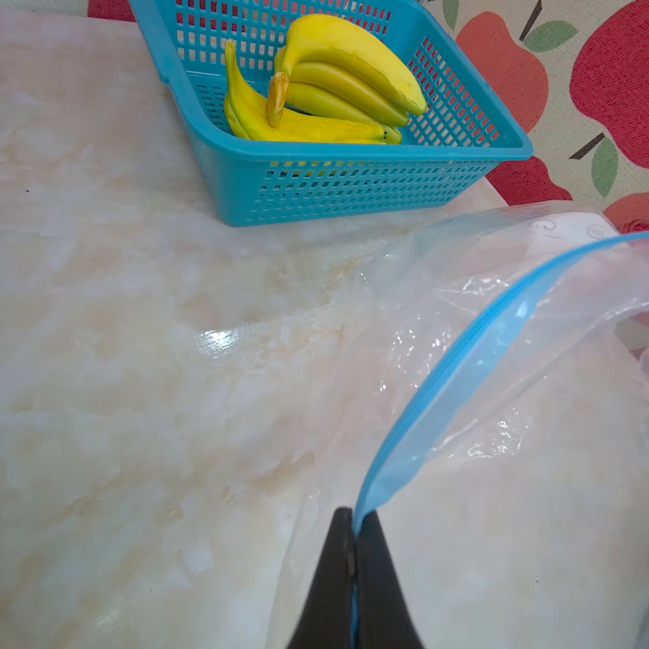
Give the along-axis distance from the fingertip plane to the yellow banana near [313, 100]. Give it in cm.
about 37.7 centimeters
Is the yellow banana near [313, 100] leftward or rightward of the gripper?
left
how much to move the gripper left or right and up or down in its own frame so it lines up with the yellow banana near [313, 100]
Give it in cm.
left 4.4 centimeters, up 10.7 centimeters
